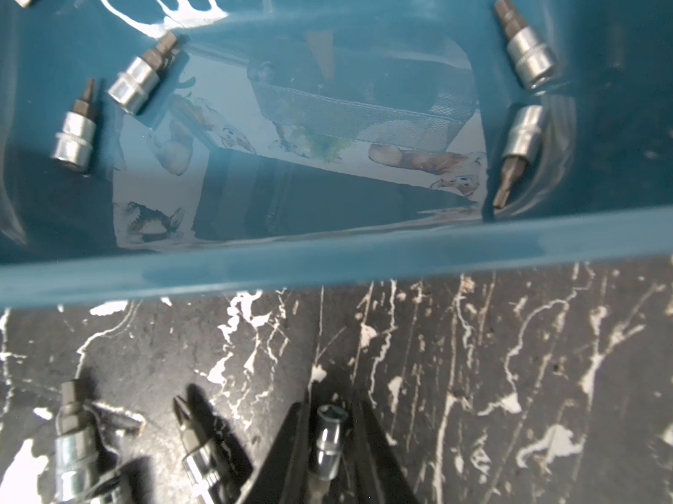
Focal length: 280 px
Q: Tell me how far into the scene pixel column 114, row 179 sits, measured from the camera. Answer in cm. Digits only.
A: 11.0
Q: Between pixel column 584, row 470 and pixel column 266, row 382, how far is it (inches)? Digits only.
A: 4.4
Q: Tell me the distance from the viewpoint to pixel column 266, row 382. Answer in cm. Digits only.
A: 10.1
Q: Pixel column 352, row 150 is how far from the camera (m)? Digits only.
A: 0.109
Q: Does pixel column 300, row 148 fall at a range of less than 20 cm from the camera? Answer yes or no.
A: Yes
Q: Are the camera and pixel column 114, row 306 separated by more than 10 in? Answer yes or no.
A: No
